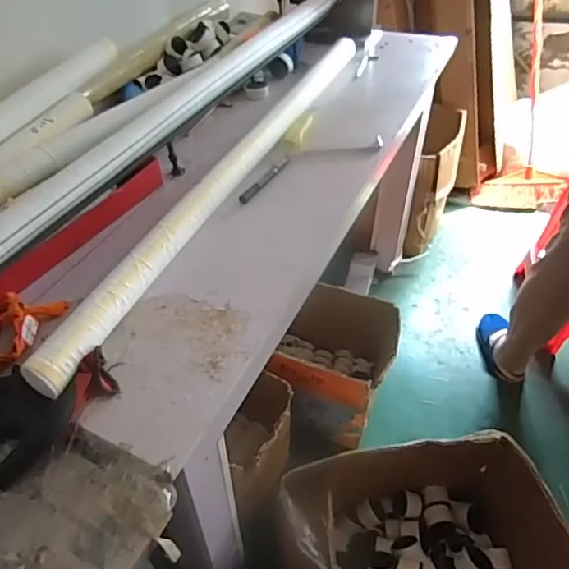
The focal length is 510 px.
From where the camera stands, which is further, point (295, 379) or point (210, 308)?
point (295, 379)

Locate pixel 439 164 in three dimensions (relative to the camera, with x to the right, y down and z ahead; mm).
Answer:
(484, -383, 1669)

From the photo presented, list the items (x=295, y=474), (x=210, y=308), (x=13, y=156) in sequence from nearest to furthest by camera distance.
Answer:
(x=210, y=308) → (x=13, y=156) → (x=295, y=474)

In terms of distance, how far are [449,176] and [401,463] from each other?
1036 mm

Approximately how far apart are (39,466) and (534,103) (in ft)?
7.46

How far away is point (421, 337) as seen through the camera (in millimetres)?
1614

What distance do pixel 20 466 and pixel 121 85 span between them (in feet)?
2.84

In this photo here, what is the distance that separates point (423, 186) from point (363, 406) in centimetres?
82.1

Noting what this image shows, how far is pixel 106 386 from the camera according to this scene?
56.4 cm

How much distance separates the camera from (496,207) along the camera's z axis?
219.2 cm

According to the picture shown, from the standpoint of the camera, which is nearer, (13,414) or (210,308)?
(13,414)

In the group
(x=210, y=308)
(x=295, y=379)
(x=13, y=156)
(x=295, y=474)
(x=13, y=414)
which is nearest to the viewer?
(x=13, y=414)

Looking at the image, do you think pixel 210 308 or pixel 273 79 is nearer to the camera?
pixel 210 308

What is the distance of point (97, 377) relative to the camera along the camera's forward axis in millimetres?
561

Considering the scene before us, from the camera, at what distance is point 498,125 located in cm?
231.4

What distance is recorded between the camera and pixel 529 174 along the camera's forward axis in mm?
2139

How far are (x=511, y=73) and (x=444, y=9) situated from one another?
0.64 meters

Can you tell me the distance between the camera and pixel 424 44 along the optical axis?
4.380ft

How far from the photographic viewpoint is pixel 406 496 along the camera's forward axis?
3.628ft

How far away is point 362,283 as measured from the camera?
1.74 m

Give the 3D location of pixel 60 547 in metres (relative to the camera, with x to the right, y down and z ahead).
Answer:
(-0.214, 0.248, 0.470)

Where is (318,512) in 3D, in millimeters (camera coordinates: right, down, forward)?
(50, 372, 842)

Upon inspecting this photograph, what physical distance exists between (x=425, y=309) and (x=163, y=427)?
130.8 centimetres
